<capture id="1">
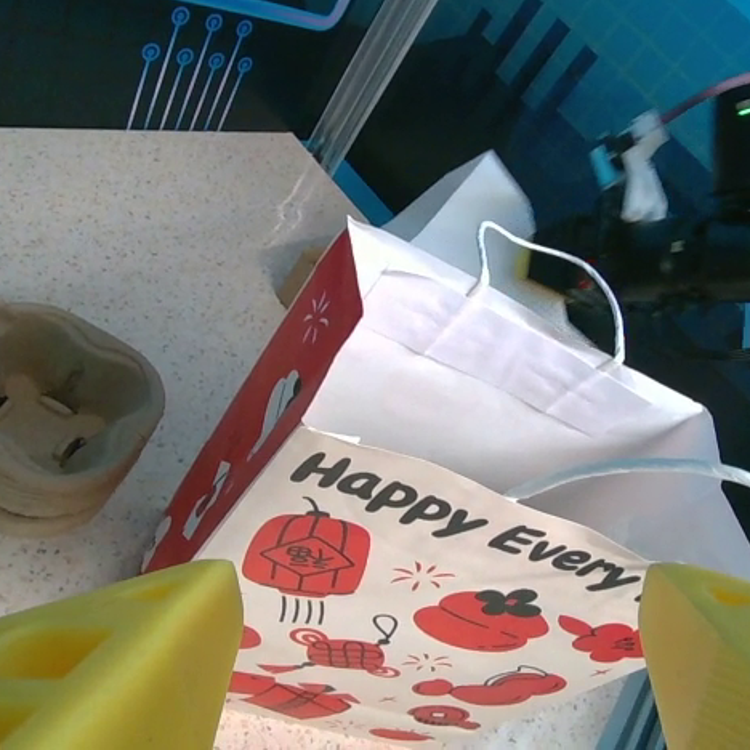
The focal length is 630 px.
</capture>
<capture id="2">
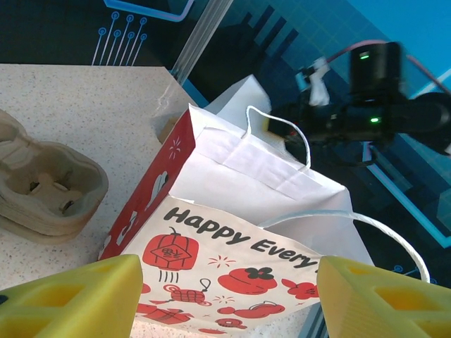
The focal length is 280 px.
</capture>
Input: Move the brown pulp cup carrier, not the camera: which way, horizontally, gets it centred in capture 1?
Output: right
